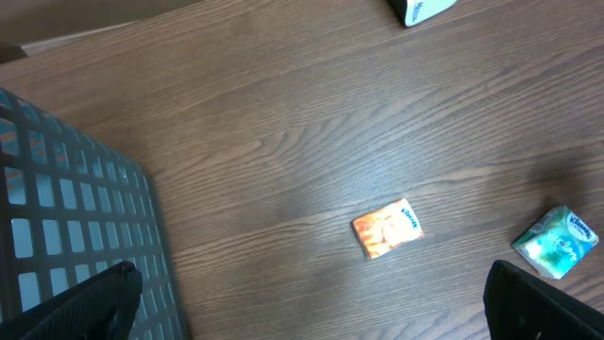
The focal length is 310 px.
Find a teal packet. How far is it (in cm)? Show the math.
Location: (559, 240)
Opposite edges: (532, 265), (580, 218)
Apparent span = sqrt((580 - 532)**2 + (265 - 218)**2) = 67 px
Physical span ~ 7.4 cm
Depth = focal length * physical span / apparent span = 310 * 7.4 / 67 = 34.2 cm
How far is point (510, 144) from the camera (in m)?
0.407
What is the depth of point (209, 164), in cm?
44.2
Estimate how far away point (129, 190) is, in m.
0.356
